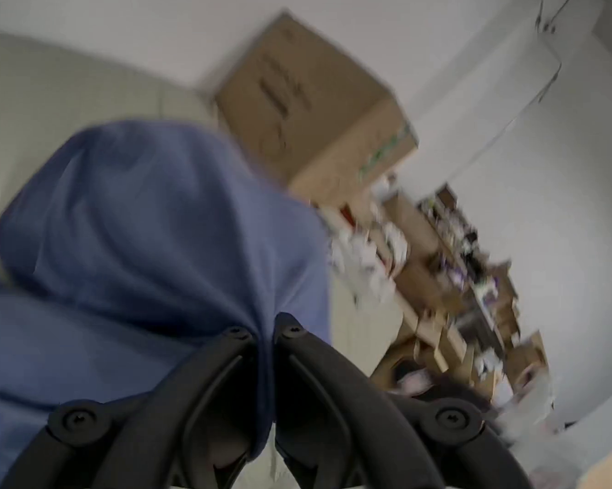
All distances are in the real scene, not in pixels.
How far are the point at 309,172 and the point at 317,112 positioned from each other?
172mm

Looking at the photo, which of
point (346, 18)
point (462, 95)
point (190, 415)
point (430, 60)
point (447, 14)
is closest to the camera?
point (190, 415)

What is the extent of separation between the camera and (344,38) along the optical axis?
2.750 feet

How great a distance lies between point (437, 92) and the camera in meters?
1.314

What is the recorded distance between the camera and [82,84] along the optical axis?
35.1 cm

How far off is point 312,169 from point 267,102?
0.928 feet

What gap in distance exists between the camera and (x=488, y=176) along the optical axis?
1826 mm

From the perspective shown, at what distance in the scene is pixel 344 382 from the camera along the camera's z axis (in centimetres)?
6.9

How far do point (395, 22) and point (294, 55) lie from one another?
64.4 centimetres

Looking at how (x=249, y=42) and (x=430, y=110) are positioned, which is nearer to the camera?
(x=249, y=42)

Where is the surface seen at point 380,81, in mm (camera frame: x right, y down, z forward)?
(205, -404, 565)

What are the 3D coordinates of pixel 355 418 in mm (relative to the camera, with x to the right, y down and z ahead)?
(13, 43, 56)

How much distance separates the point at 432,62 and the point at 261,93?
1124 mm

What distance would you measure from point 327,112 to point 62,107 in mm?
641

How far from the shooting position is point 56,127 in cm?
27.3

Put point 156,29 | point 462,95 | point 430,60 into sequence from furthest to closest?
point 462,95
point 430,60
point 156,29

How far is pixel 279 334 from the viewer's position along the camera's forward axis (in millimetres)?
95

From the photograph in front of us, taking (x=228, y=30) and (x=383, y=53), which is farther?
(x=383, y=53)

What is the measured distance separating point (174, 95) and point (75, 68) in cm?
31.2

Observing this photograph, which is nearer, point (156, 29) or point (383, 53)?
point (156, 29)

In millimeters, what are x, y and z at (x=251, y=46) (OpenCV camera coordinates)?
(-173, -704, 731)

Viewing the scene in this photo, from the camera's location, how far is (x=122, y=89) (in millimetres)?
452

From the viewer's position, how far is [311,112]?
669mm
